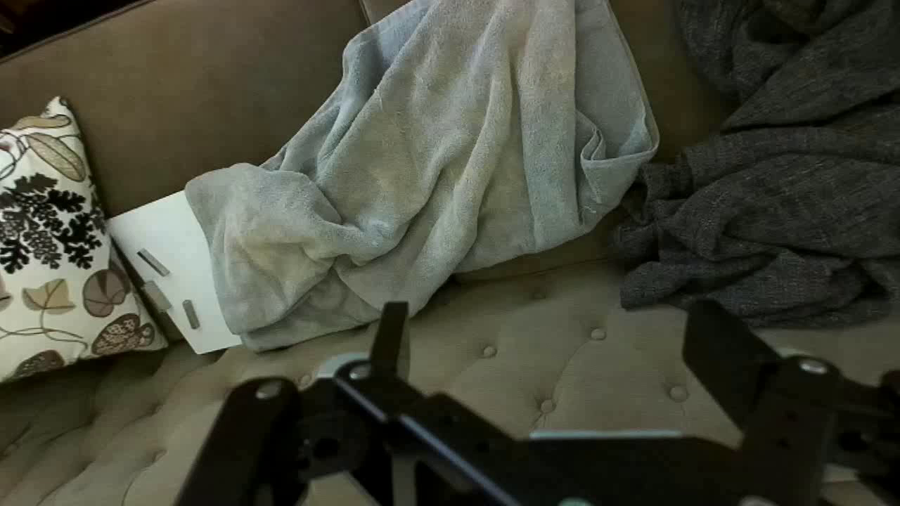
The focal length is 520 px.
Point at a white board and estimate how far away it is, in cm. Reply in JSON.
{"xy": [188, 261], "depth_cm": 91.9}
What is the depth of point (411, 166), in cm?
77.6
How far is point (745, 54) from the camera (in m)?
0.60
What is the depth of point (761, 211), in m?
0.62
